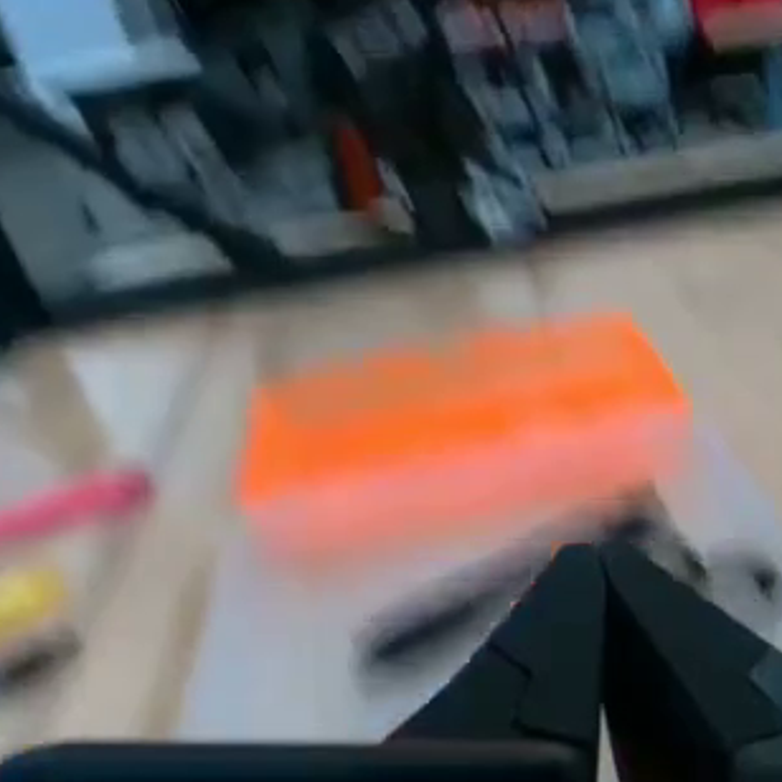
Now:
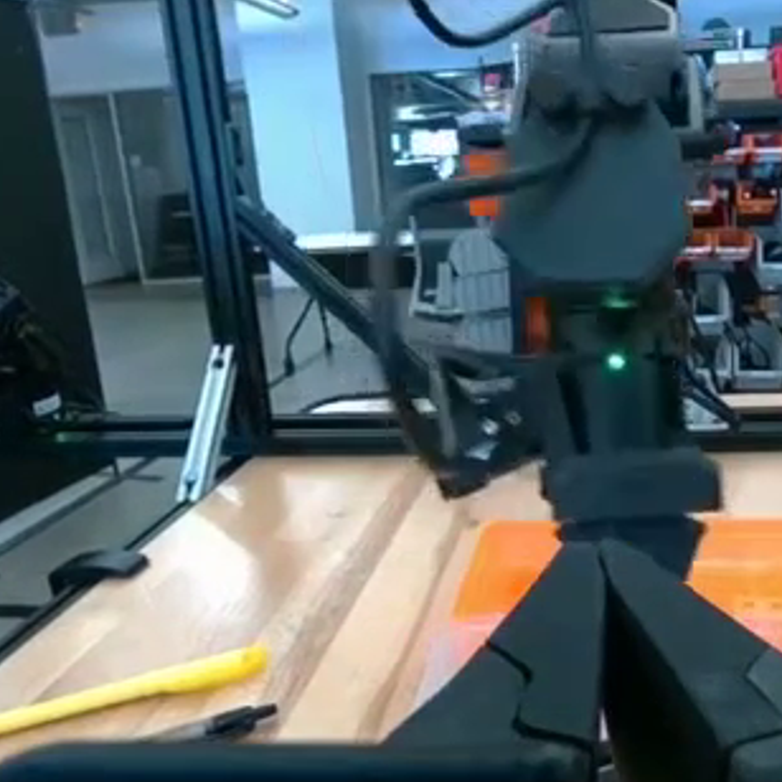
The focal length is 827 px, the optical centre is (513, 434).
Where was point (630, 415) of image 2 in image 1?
moved
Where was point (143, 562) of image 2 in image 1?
out of view
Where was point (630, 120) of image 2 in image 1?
out of view
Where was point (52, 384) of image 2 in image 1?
out of view
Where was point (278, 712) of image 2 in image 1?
[77, 627]
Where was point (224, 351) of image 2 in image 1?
out of view
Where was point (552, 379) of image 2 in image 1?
moved
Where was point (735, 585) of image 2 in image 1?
[560, 390]
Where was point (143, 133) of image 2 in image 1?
out of view
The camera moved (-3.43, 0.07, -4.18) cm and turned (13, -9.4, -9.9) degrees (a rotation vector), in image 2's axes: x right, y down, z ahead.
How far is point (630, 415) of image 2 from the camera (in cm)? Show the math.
Same point in image 1: it moved, so can't triangulate
Estimated depth ≈ 30.7 cm
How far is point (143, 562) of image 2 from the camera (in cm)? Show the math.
Same point in image 1: out of view, so can't triangulate
Estimated depth ≈ 55.9 cm
